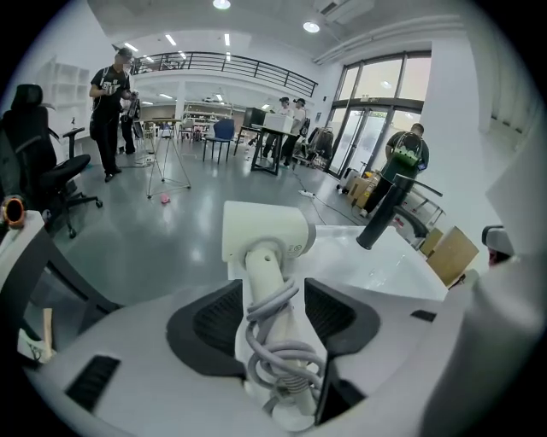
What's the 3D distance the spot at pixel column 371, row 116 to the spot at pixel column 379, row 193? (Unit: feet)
approximately 9.0 ft
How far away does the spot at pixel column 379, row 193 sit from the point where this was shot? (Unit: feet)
approximately 5.3 ft
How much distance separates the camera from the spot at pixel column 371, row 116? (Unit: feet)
approximately 8.0 ft
